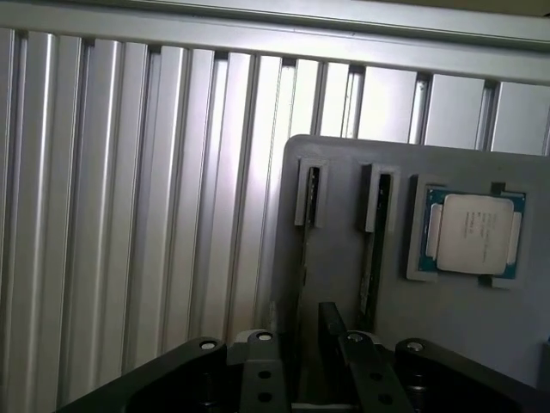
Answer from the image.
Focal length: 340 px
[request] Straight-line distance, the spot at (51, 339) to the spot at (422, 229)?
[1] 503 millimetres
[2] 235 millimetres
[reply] 2
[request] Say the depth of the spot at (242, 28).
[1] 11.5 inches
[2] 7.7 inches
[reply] 2
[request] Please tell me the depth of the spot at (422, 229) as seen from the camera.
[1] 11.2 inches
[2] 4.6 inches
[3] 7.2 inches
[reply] 3
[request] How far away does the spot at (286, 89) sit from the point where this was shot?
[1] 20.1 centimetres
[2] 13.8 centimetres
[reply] 1
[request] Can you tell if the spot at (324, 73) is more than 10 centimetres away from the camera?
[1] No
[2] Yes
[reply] 2
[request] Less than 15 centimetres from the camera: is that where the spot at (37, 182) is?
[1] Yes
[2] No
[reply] 2
